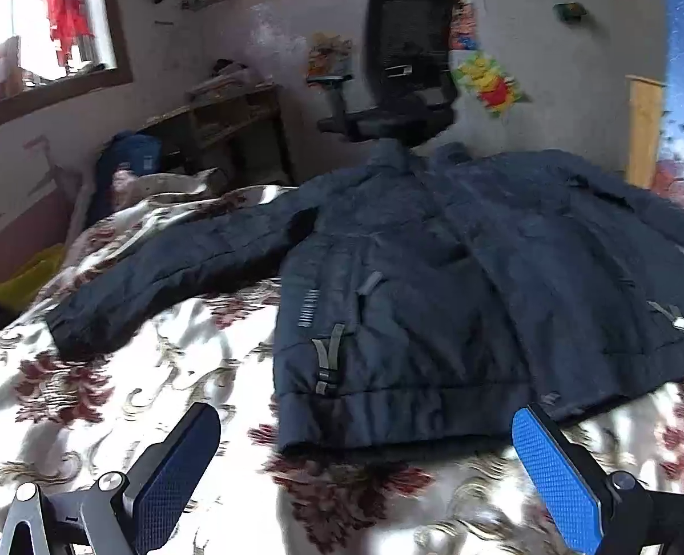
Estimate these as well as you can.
front-most of the black office chair seen at <407, 64>, the white quilt seen at <87, 412> = the white quilt
the dark navy jacket seen at <430, 298> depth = 28.3 centimeters
depth of the spot at <206, 125> = 111.2 centimeters
the spot at <411, 432> distance to camera = 21.2 centimeters
